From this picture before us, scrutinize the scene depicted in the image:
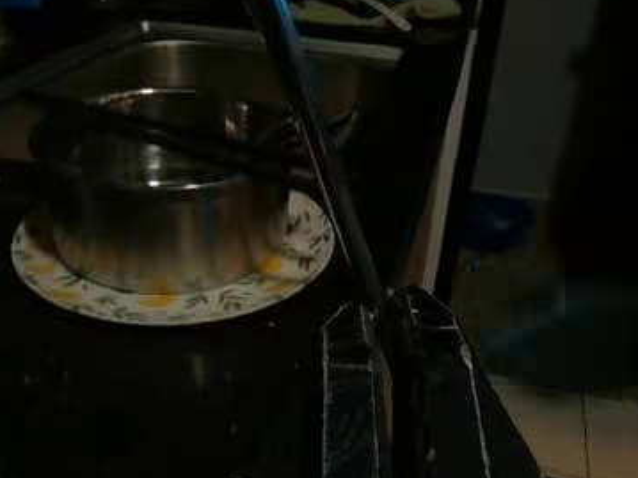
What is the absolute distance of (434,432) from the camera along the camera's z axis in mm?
76

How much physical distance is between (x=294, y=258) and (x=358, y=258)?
32.8cm

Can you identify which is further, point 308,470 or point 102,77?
point 102,77

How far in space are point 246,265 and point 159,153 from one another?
90 mm

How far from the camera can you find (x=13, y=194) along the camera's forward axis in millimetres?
495

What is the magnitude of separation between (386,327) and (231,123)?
381 mm

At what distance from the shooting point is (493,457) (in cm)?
7.5

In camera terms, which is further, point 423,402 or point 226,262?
point 226,262

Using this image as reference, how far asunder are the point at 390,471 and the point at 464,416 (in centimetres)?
1.1

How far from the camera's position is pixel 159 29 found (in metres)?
0.952

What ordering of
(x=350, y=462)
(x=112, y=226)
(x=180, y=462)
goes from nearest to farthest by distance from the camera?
(x=350, y=462) → (x=180, y=462) → (x=112, y=226)

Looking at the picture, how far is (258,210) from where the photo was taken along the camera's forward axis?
398 mm

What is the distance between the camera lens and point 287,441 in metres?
0.081

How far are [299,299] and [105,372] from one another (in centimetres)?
11.3

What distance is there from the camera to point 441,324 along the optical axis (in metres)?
0.095

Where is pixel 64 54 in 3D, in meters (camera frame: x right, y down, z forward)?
(-0.288, -0.210, 0.810)

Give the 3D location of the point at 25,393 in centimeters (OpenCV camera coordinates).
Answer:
(-13.2, 7.0, 32.2)

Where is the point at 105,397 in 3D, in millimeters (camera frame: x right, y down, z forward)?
(-96, 71, 323)

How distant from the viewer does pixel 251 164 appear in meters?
0.386

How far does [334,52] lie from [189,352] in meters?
0.665

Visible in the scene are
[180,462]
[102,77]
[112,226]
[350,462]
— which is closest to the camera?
[350,462]

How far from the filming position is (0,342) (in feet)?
1.158

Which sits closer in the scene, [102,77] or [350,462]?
[350,462]
